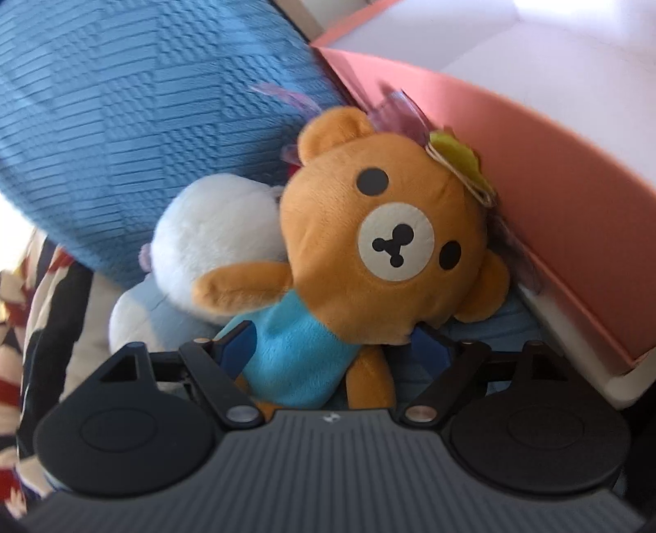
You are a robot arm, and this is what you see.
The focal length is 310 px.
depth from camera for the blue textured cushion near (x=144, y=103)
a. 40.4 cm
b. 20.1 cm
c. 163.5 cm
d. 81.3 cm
b. 20.1 cm

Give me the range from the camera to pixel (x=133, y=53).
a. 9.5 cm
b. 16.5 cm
b. 16.5 cm

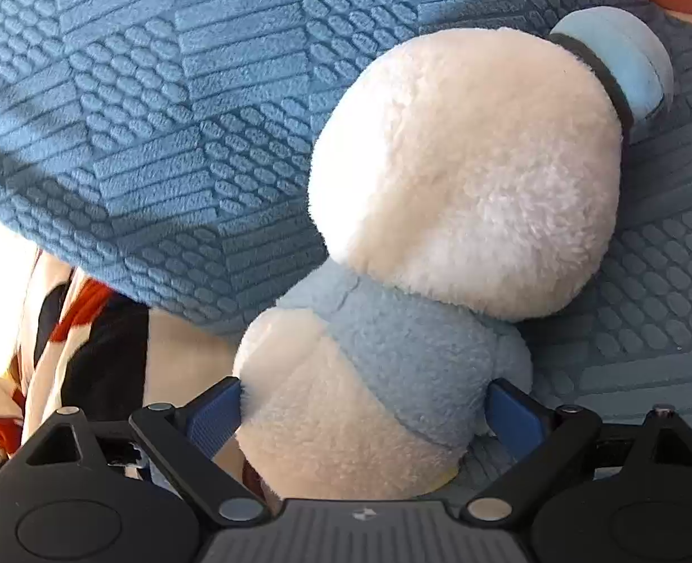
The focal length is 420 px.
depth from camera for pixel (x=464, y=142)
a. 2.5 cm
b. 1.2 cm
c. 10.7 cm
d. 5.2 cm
c. 10.7 cm

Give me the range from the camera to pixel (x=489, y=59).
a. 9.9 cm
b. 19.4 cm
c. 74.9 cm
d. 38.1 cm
a. 9.9 cm

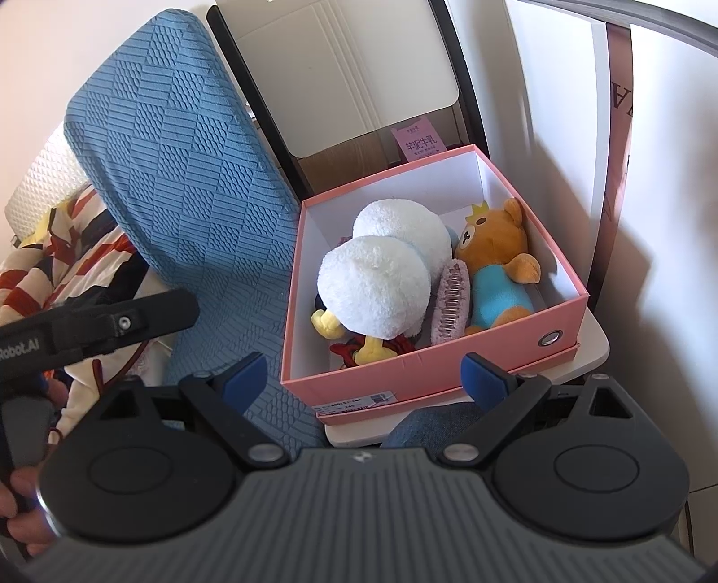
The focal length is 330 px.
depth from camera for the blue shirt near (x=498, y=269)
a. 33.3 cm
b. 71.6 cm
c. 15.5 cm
a. 33.3 cm

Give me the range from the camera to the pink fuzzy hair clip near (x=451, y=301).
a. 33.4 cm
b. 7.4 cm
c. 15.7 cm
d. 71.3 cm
a. 33.4 cm

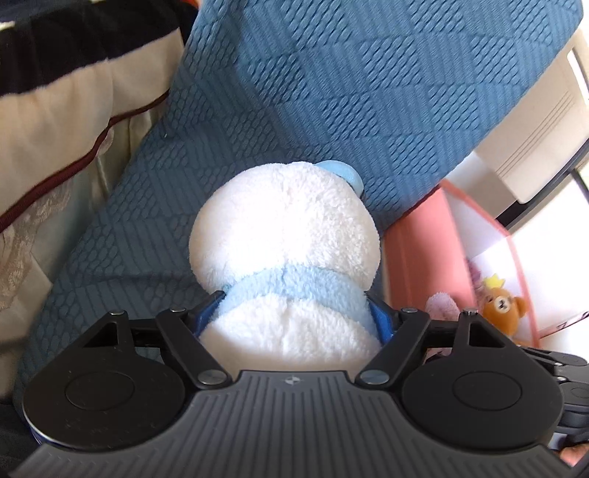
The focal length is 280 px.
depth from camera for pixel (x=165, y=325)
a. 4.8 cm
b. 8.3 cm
b. 8.3 cm

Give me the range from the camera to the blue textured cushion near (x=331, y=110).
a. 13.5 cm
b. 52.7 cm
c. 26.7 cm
c. 26.7 cm

